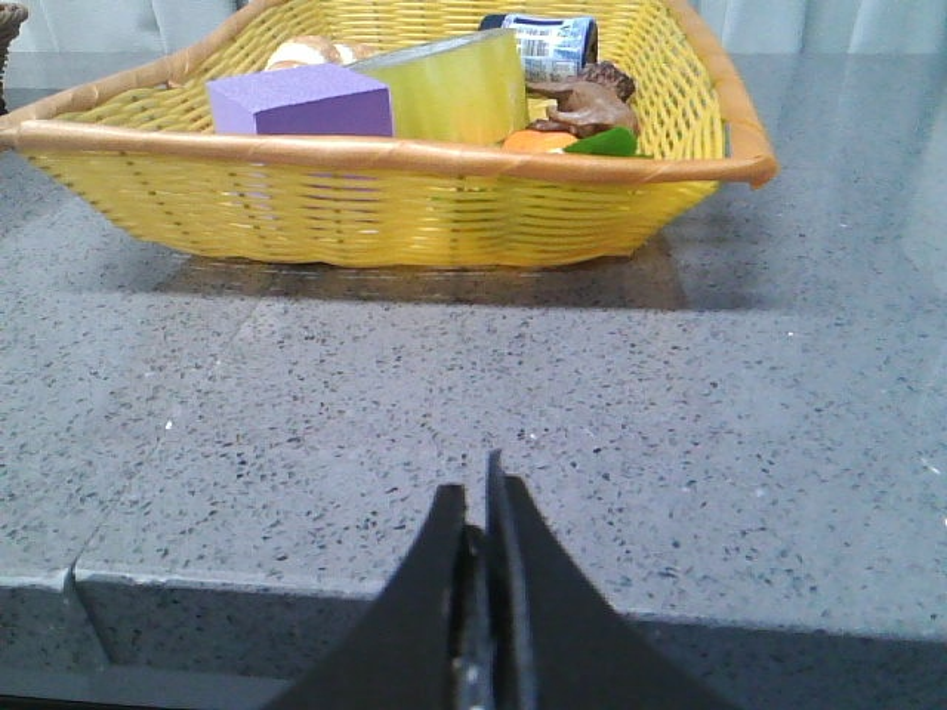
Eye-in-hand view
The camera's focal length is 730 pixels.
If this photo were printed on clear film and viewed from the back, would the tape be on the right or left of the purple block at 298,104?
Left
Suppose the image is mirrored so that its top and bottom trade places. Is the purple block at 298,104 then on the right or left side?
Left
